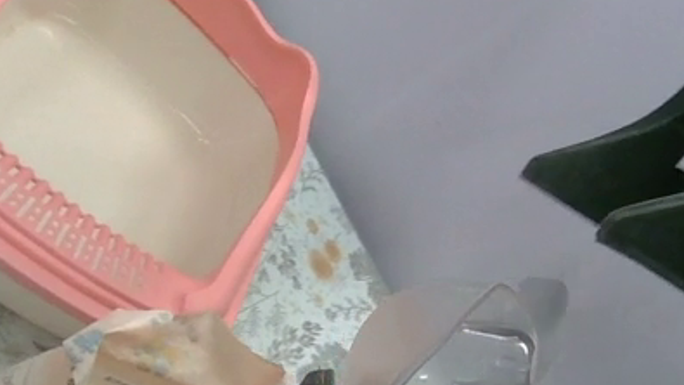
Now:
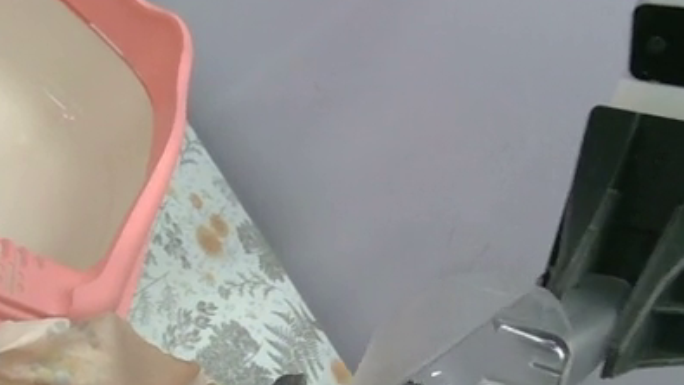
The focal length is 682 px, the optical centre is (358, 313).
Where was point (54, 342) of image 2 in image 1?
[157, 331]
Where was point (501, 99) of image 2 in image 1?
hidden
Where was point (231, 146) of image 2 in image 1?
[351, 177]
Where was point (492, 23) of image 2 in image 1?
[618, 66]
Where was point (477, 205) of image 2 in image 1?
[590, 248]
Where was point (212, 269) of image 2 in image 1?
[321, 292]
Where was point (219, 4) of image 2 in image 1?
[351, 43]
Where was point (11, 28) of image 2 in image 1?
[161, 60]
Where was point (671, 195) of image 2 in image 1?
moved
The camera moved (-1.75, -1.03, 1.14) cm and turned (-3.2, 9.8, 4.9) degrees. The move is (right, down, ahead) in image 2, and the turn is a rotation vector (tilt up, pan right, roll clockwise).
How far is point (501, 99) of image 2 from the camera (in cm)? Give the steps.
In image 1: hidden, so can't triangulate
Estimated depth ≈ 77.7 cm
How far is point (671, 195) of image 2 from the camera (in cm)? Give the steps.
In image 1: it moved, so can't triangulate
Estimated depth ≈ 29.5 cm
